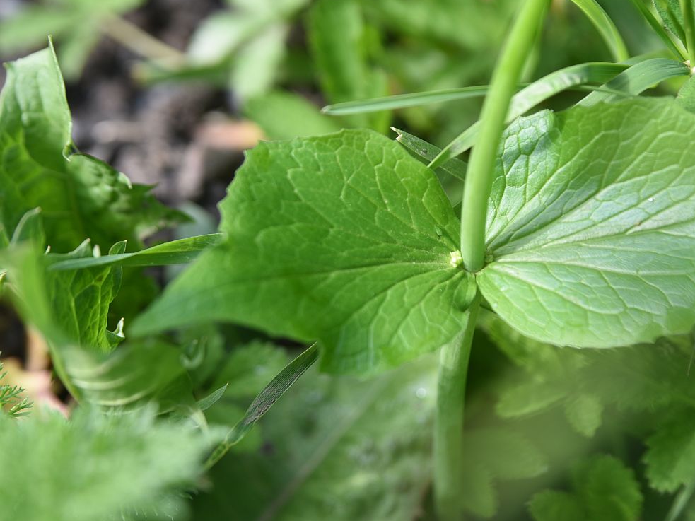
<question>Camera-to-narrow grass leaf near (265, 402) range?</question>
<answer>7.1 inches</answer>
<question>How far from the camera would you say the small green leaflet near (639, 220) is?</question>
<answer>7.0 inches</answer>
<question>Which one's further back, the grass blade near (535, 100) or point (6, 138)?</question>
<answer>point (6, 138)</answer>
<question>Where along the depth axis is the green stem near (452, 437), counting from the camera?</question>
<answer>8.1 inches</answer>
<question>Is the gap between the camera and point (445, 312) smaller than 14 inches? Answer yes or no.</question>
<answer>yes</answer>
<question>What's the camera depth reading for point (644, 250)?</question>
<answer>6.9 inches</answer>
<question>Camera-to-point (85, 297) range?</question>
<answer>7.3 inches</answer>
